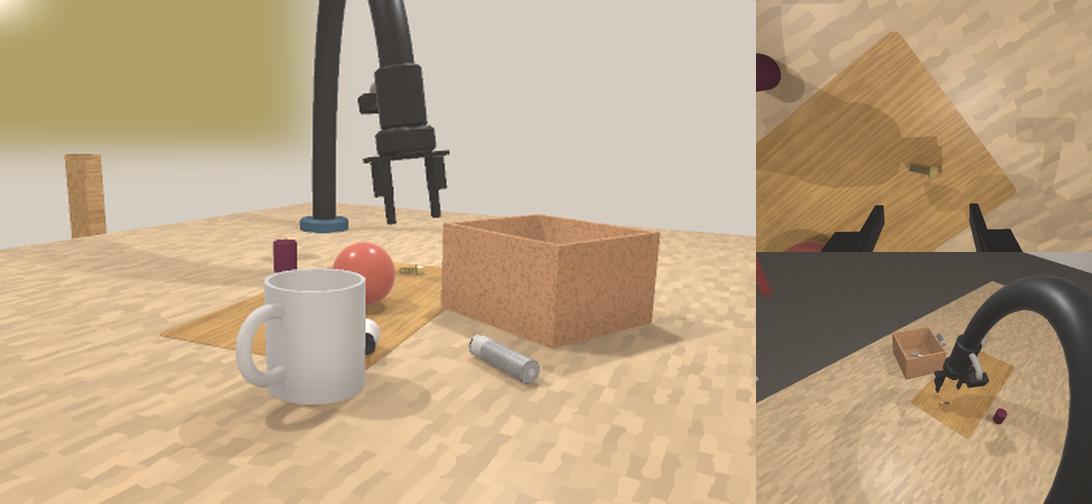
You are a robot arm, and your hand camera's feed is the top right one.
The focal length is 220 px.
The Euclidean distance from the bolt seen at 925,170 to pixel 836,68 measures 12.3 cm.
The Euclidean distance from pixel 1064,58 to pixel 848,59 measures 19.5 cm.
The Euclidean distance from pixel 1000,146 to pixel 886,87 measures 12.5 cm.
The Euclidean distance from pixel 779,32 to pixel 1066,73 measures 25.5 cm.
Relative to the camera, the bolt seen at 925,170 sits at a depth of 21.4 cm.
